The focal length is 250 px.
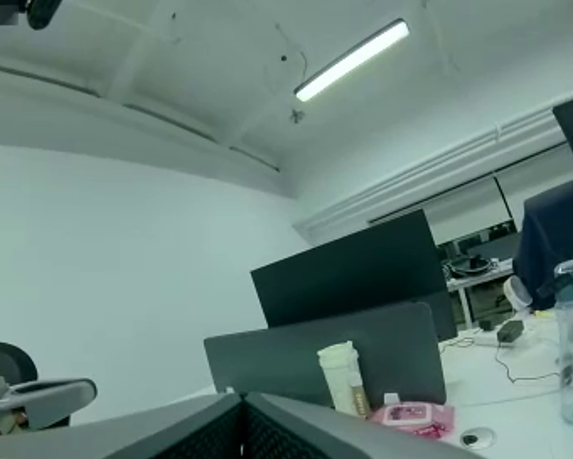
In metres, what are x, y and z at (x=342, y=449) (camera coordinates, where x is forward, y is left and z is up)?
(0.058, -0.019, -0.062)

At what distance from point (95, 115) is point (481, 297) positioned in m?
4.87

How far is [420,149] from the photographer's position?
9.736 feet

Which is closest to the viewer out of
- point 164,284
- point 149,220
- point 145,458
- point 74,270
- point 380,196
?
point 145,458

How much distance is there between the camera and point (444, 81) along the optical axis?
273.1 centimetres

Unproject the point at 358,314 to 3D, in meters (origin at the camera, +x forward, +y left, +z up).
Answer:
(0.582, -0.174, -0.197)

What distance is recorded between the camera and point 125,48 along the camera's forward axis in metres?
1.90

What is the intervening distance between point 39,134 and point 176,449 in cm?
246.7

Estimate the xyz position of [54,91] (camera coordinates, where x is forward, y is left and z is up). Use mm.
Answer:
(1644, 2006, 1353)

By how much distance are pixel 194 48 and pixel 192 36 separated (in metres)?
0.13

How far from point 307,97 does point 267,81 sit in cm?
65.8

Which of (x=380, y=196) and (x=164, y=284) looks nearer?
(x=164, y=284)

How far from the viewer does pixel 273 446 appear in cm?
7.1

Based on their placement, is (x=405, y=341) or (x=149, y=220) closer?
(x=405, y=341)

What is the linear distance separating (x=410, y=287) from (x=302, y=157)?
11.401 ft

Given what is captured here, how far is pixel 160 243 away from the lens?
1887 mm

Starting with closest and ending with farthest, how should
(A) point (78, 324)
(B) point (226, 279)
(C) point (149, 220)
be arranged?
(A) point (78, 324)
(C) point (149, 220)
(B) point (226, 279)

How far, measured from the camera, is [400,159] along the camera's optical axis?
311.6 cm

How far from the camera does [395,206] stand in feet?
10.91

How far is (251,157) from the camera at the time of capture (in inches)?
144.77

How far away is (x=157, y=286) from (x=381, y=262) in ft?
5.27

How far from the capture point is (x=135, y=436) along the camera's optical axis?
0.05 metres

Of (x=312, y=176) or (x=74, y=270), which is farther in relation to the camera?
(x=312, y=176)
